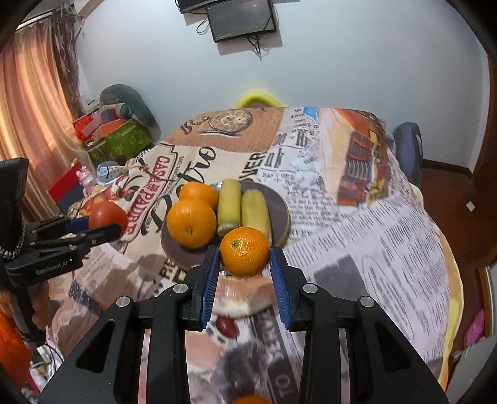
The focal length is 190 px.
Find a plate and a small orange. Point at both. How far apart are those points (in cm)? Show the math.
Plate: pixel (185, 258), depth ~ 24.1 cm
Small orange: pixel (244, 249), depth ~ 11.3 cm
Offset across the image ~ 8.9 cm
Depth offset = 24.1 - 11.3 = 12.8 cm
Total distance = sqrt(offset across the image**2 + depth offset**2) = sqrt(8.9**2 + 12.8**2) = 15.6 cm
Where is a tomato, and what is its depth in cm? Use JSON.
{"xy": [104, 213], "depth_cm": 17.0}
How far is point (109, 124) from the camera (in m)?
1.131
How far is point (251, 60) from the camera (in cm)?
96.7
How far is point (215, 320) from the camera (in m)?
0.187
